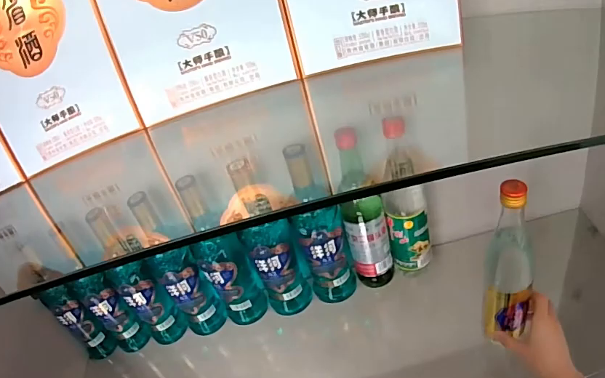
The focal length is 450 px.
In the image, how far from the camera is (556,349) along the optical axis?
1.459 feet

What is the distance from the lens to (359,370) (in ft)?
2.821

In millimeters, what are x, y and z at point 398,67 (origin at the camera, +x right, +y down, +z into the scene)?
(96, -130, 452)

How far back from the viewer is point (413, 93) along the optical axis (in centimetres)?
46.5

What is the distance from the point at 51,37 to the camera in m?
0.390

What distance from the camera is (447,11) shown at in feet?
1.359

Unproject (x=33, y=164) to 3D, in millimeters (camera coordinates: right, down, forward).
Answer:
(-326, -41, 469)

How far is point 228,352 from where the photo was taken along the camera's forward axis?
793 mm

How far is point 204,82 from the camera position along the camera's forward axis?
441 mm

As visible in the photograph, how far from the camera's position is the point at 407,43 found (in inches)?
17.03

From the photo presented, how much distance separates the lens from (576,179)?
76.2cm
